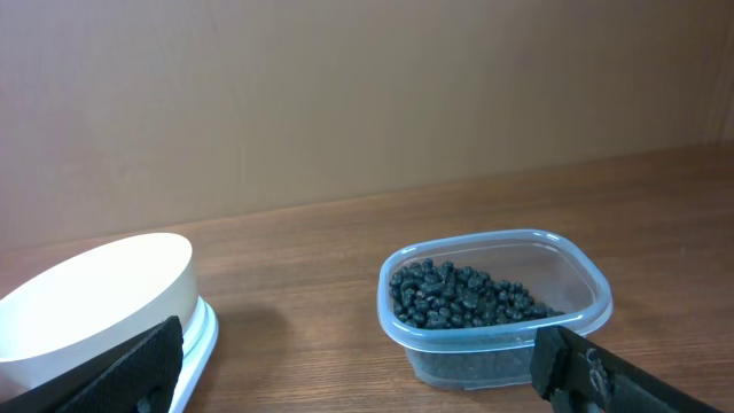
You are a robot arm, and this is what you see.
fingertip-to-round white bowl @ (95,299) distance (cm): 39.5
